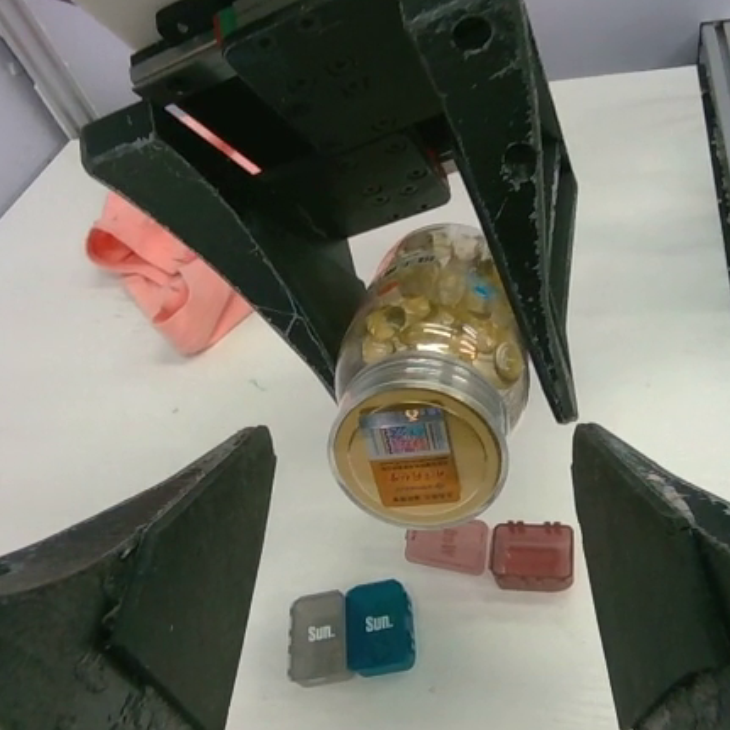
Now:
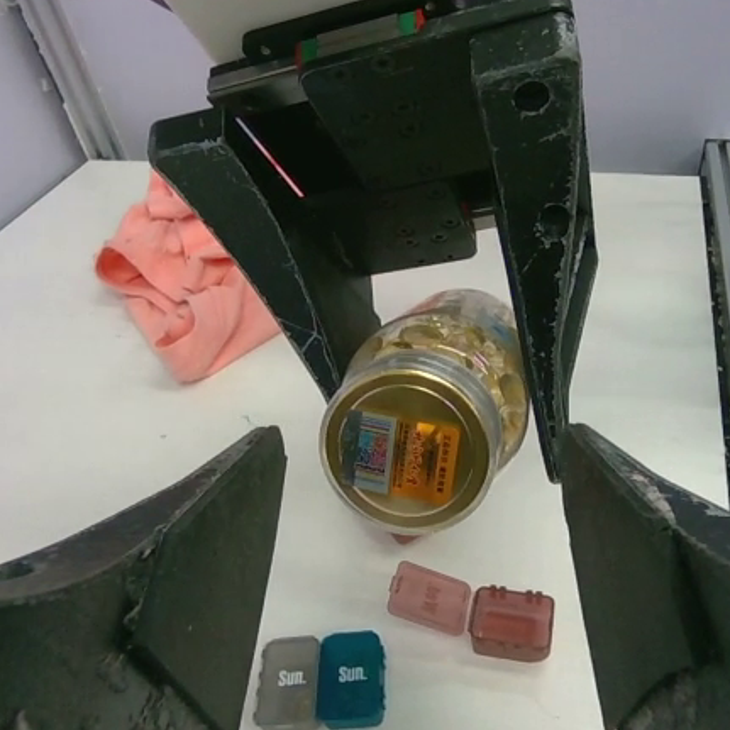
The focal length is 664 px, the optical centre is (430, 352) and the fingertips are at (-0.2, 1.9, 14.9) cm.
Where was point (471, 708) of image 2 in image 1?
[501, 642]
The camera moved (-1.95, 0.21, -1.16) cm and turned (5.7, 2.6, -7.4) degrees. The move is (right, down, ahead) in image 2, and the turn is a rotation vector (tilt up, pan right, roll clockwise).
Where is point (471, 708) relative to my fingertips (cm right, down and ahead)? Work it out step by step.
In image 1: (501, 642)
Lens distortion: small
With the camera's turn undone = (501, 642) rotated by (-5.7, -2.6, 7.4) degrees = (429, 729)
Disparity in x = 429 - 471 = -42 px
Pixels from centre = 429 - 430 = -1 px
Depth = (focal length * move right - pixels from centre * move ahead) / disparity = (664 * (-1.95) - (-1) * (-1.16)) / (-42) = (-1294.8 - 1.16) / (-42) = -1295.96 / (-42) = 30.9 cm
Right of the camera ≈ 1.9 cm
Down from the camera ≈ 16.8 cm
Offset = (right, down, depth) - fingertips = (1.9, 16.8, 30.9) - (-0.2, 1.9, 14.9) = (2.1, 14.9, 16.0) cm
Is that point where the fingertips would close? no
